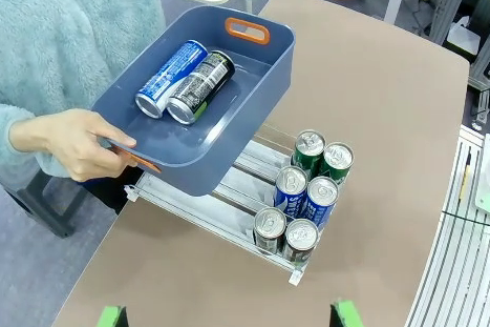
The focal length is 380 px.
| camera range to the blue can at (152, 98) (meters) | 0.522 |
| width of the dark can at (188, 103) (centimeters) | 4.6 |
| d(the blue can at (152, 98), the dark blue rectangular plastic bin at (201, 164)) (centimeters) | 14.3 |
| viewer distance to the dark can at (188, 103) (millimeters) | 512 |
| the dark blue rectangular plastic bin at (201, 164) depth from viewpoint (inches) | 17.9 |
